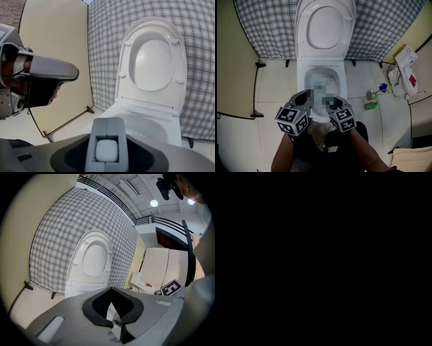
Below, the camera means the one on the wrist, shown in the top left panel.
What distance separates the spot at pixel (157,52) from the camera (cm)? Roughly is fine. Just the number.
37
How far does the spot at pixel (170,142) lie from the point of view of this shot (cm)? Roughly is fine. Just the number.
15
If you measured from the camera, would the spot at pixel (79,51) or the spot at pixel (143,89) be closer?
spot at pixel (143,89)
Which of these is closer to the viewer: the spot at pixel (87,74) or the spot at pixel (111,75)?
spot at pixel (111,75)
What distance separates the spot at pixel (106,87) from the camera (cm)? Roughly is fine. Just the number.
95
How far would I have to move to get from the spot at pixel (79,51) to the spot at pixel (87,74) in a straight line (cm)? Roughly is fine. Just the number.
35
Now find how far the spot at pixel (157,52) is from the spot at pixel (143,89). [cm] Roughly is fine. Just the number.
23
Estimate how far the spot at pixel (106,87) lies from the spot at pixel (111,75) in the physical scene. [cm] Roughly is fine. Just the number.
17
